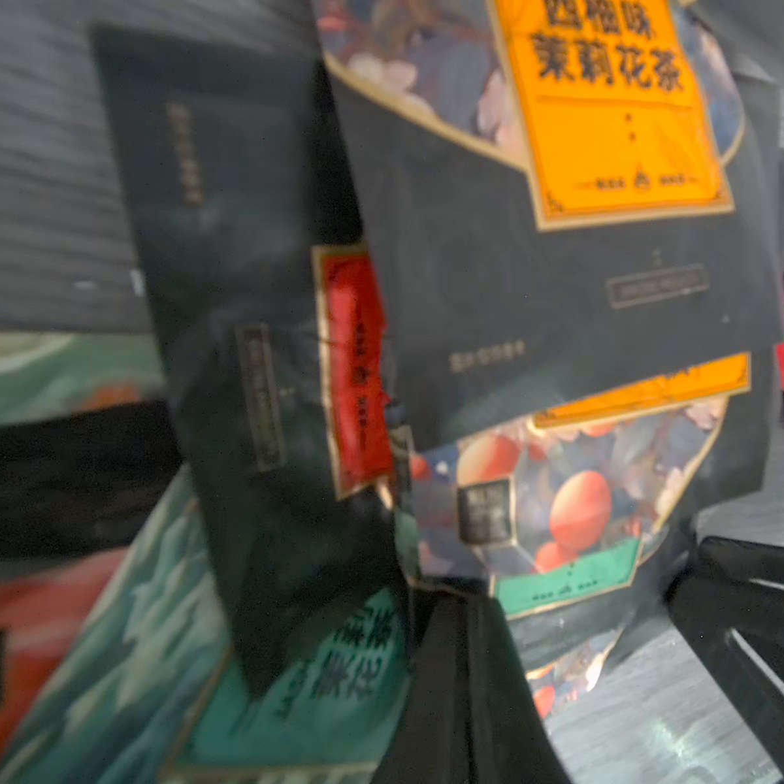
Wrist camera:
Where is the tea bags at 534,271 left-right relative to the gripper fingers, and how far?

Right by 1.2 centimeters.

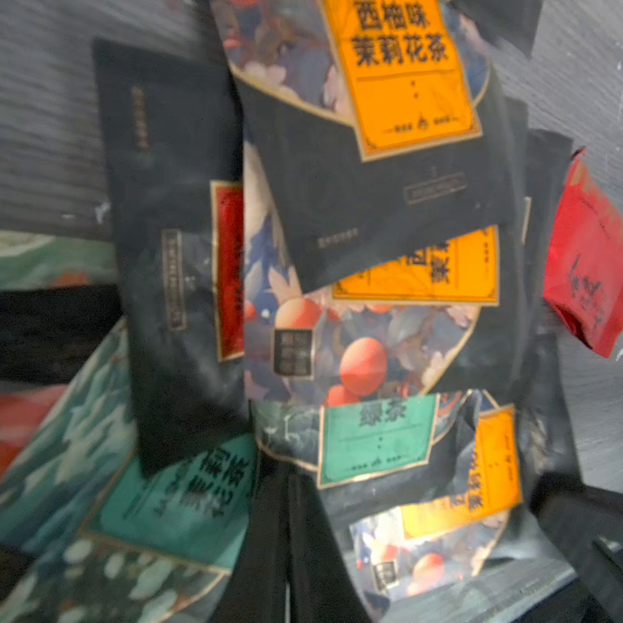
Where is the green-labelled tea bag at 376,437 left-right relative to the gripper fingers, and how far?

Right by 2.6 centimeters.

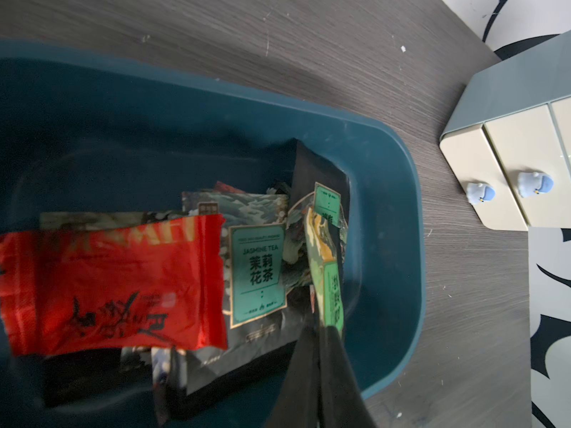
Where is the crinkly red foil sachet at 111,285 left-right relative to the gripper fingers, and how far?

Left by 8.8 centimeters.

